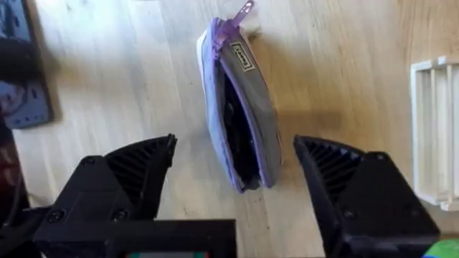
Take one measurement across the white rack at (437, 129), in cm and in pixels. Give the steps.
True size ≈ 18.4 cm
Opposite edges: (434, 59), (434, 205)
Apparent size = 205 - 59 = 146 px
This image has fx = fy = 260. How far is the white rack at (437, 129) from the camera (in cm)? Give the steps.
Depth = focal length * true size / apparent size = 260 * 18.4 / 146 = 32.8 cm
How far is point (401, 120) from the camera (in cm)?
37.3
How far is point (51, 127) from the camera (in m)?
0.402
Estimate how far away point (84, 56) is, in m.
0.394
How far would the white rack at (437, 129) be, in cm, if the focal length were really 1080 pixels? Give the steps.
Depth = focal length * true size / apparent size = 1080 * 18.4 / 146 = 136.1 cm
